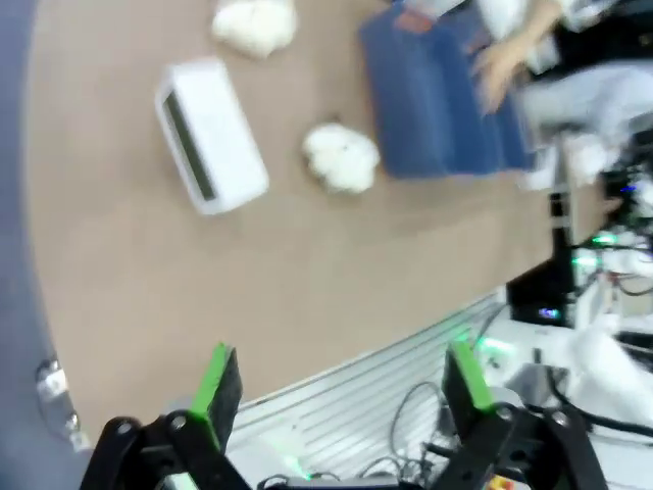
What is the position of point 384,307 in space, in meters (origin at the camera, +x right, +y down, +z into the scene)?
(0.072, 0.062, 0.520)

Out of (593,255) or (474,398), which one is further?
(593,255)

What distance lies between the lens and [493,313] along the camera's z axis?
1050 millimetres

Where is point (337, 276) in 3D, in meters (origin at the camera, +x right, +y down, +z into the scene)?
(0.004, 0.015, 0.464)

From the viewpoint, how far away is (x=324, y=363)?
0.455 m

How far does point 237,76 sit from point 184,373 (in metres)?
0.326

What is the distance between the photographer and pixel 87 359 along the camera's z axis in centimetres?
27.5

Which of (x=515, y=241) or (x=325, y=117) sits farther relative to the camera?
(x=515, y=241)

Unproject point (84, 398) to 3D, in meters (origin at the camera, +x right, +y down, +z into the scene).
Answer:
(-0.231, 0.125, 0.271)

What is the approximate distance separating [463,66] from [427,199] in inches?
10.23

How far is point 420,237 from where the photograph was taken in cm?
57.1

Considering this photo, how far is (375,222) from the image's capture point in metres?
0.508

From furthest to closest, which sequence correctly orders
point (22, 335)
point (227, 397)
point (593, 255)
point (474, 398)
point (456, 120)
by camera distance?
point (593, 255) > point (22, 335) > point (456, 120) > point (227, 397) > point (474, 398)

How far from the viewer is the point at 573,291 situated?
183.3 centimetres

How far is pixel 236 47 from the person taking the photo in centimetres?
36.8

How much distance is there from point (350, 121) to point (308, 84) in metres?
0.080

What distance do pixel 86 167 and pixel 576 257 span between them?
2.195 meters

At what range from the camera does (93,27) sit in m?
0.259

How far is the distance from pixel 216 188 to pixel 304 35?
28.5 cm

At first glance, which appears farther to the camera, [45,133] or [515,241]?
[515,241]

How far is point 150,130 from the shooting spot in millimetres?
312

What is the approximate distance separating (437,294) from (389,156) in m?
0.246

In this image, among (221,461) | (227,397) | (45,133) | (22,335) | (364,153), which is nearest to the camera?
(221,461)
